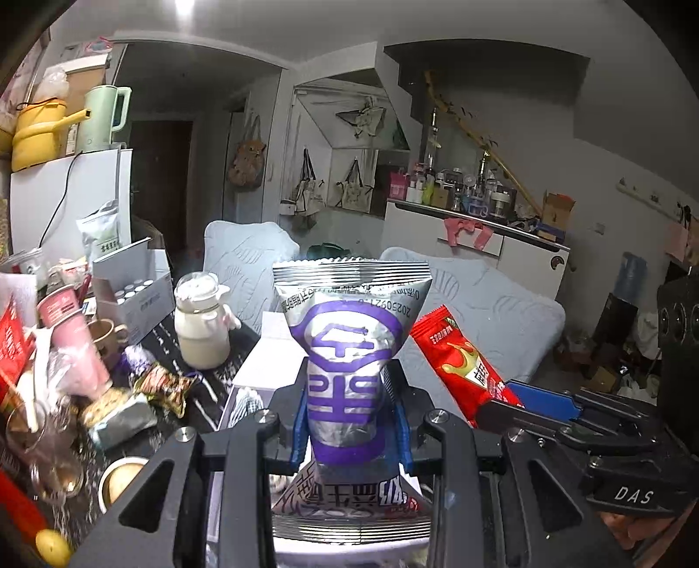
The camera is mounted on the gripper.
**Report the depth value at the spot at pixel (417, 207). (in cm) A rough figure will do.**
About 156 cm

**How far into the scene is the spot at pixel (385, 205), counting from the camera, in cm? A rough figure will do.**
About 251 cm

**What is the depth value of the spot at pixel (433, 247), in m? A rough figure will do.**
About 1.52 m

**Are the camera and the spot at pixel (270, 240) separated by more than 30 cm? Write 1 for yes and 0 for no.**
1

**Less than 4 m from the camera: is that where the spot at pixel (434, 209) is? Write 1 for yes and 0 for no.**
1

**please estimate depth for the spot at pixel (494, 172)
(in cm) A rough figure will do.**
About 148 cm

